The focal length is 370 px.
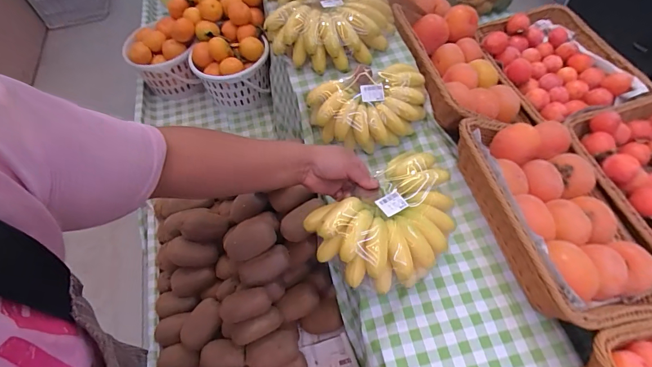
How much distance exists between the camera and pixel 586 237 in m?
0.515

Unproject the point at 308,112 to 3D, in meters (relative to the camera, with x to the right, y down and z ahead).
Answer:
(-0.029, -0.119, 0.620)

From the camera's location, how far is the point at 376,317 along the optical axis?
50.9cm

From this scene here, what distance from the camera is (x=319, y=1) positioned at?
60.6cm

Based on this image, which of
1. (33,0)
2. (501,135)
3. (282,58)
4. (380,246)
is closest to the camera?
(380,246)

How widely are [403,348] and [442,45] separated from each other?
1.809 feet

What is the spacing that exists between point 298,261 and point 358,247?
0.590 ft

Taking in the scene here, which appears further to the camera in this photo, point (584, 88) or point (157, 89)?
point (157, 89)

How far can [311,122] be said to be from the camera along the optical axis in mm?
631

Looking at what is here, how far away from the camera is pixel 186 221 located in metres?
0.635

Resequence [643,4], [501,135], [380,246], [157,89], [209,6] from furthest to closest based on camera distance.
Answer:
1. [643,4]
2. [157,89]
3. [209,6]
4. [501,135]
5. [380,246]

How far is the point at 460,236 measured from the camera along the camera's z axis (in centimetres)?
55.9

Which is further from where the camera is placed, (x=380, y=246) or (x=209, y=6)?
(x=209, y=6)

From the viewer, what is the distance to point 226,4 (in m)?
0.697

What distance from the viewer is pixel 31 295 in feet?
0.746

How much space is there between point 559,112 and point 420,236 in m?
0.403

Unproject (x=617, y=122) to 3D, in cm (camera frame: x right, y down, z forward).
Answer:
(47.3, -9.8, 59.9)

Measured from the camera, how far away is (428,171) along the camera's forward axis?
511 millimetres

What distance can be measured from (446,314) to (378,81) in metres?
0.367

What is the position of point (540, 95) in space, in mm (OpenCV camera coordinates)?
(403, -164, 691)

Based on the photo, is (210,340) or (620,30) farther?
(620,30)

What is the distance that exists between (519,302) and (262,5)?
67.2cm

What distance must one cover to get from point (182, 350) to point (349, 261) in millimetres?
359
